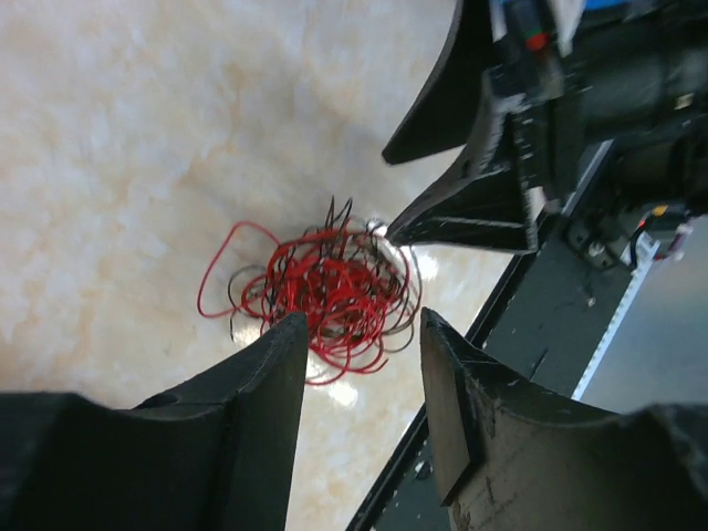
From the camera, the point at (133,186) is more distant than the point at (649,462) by 0.25 m.
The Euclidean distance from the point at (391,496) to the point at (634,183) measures 0.36 m.
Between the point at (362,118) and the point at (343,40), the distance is 0.06 m.
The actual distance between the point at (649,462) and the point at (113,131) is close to 0.33 m.
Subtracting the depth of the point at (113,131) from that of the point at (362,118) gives 0.06 m.
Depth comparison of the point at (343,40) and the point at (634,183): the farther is the point at (634,183).
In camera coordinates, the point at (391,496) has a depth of 0.36 m.
